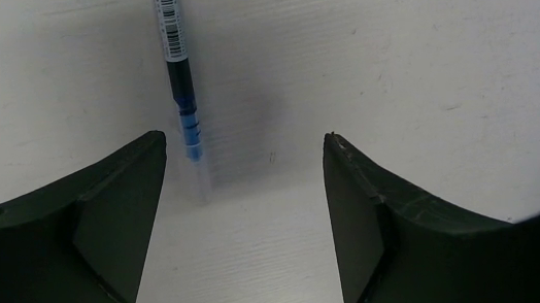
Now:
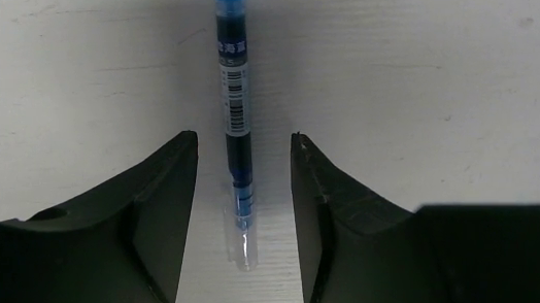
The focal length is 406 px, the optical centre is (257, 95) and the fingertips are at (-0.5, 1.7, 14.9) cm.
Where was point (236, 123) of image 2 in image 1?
[174, 47]
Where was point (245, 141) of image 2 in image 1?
[184, 66]
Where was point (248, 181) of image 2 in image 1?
[193, 109]
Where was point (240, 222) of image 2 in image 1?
[189, 151]
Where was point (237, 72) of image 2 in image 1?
out of view
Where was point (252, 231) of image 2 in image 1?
[205, 162]
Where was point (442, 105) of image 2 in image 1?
[347, 18]
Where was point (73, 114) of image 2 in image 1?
[23, 63]
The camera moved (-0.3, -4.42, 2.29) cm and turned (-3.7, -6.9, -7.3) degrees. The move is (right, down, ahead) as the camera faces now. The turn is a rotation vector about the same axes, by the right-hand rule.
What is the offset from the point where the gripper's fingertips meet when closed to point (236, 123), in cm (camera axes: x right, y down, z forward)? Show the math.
Match in image 1: (174, 47)
Lens distortion: small
Corrected for the turn = (174, 47) rotated by (3.7, 6.9, 7.3) degrees = (232, 14)
Parallax in y = 14 − 123 = -109 px
Pixels from centre = 14 − 95 = -81 px
Depth = (focal length × move down − pixels from centre × move ahead) ÷ parallax = (406 × (-4.42) − (-81) × 2.29) ÷ (-109) = (-1794.52 − (-185.49)) ÷ (-109) = -1609.03 ÷ (-109) = 14.8 cm
Right of the camera = (x − centre x) × depth ÷ focal length = (236 − 257) × 14.8 ÷ 406 = -0.8 cm
Down from the camera = (y − centre y) × depth ÷ focal length = (123 − 95) × 14.8 ÷ 406 = 1.0 cm
Offset = (right, down, depth) − fingertips = (-0.8, 1.0, 14.8) − (-0.5, 1.7, 14.9) = (-0.3, -0.7, -0.1) cm
Between the fingers? yes
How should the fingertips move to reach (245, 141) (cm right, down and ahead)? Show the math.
Match in image 1: (184, 66)
Lens distortion: small
Corrected for the turn = (184, 66) rotated by (3.7, 6.9, 7.3) degrees = (239, 34)
Parallax in y = 34 − 141 = -107 px
Pixels from centre = 34 − 95 = -61 px
Depth = (focal length × move down − pixels from centre × move ahead) ÷ parallax = (406 × (-4.42) − (-61) × 2.29) ÷ (-107) = (-1794.52 − (-139.69)) ÷ (-107) = -1654.83 ÷ (-107) = 15.5 cm
Right of the camera = (x − centre x) × depth ÷ focal length = (245 − 257) × 15.5 ÷ 406 = -0.5 cm
Down from the camera = (y − centre y) × depth ÷ focal length = (141 − 95) × 15.5 ÷ 406 = 1.8 cm
Offset = (right, down, depth) − fingertips = (-0.5, 1.8, 15.5) − (-0.5, 1.7, 14.9) = (0.0, 0.1, 0.6) cm
Between the fingers? yes
